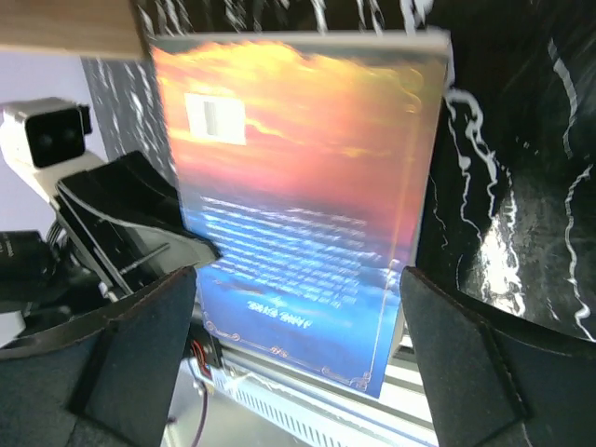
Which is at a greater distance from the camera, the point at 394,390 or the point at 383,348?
The point at 394,390, I'd say.
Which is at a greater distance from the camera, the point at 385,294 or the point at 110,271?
The point at 110,271, I'd say.
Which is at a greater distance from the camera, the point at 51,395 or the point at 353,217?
The point at 353,217, I'd say.
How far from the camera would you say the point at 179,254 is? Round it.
Roughly 25 cm.
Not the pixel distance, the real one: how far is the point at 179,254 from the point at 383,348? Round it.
I'd say 15 cm.
